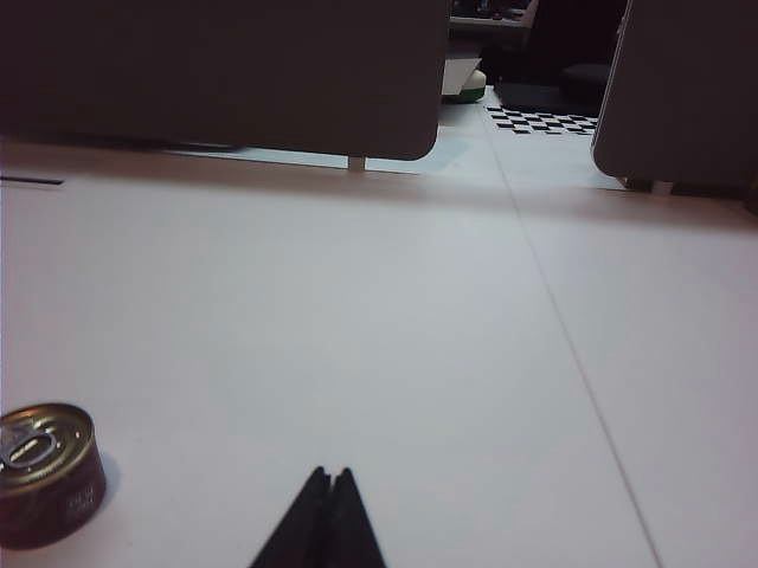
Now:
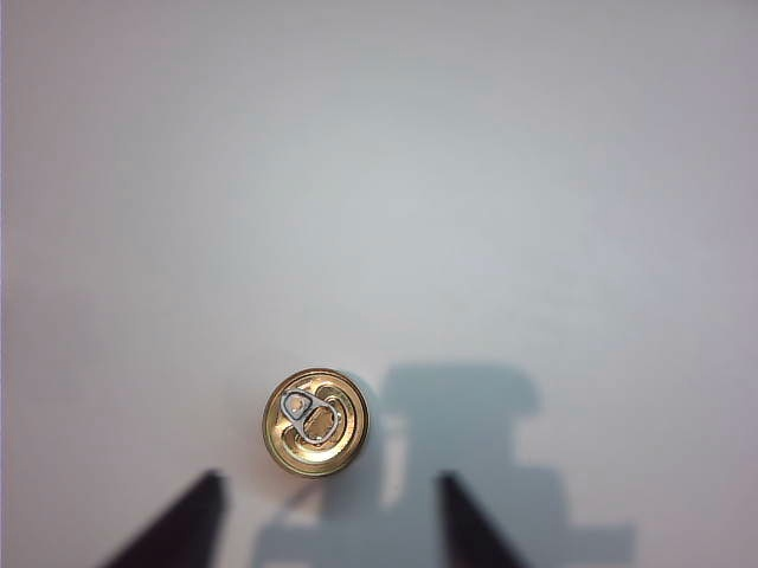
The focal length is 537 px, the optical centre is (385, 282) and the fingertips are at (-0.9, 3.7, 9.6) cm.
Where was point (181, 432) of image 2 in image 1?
out of view
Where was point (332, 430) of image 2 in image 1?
[45, 454]
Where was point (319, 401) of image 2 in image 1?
[37, 433]
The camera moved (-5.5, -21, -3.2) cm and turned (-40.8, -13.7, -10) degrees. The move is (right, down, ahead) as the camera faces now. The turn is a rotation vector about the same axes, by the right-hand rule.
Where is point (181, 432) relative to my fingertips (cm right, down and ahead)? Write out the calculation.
Same point in image 1: out of view, so can't triangulate
Estimated depth ≈ 30.9 cm
Right of the camera = (x - centre x) · depth / focal length = (181 - 385) · 30.9 / 537 = -11.7 cm
Down from the camera = (y - centre y) · depth / focal length = (432 - 282) · 30.9 / 537 = 8.6 cm
Offset = (right, down, depth) - fingertips = (-11.7, 8.6, 30.9) - (-0.9, 3.7, 9.6) = (-10.8, 4.9, 21.3) cm
Would the fingertips close on that exact spot? no
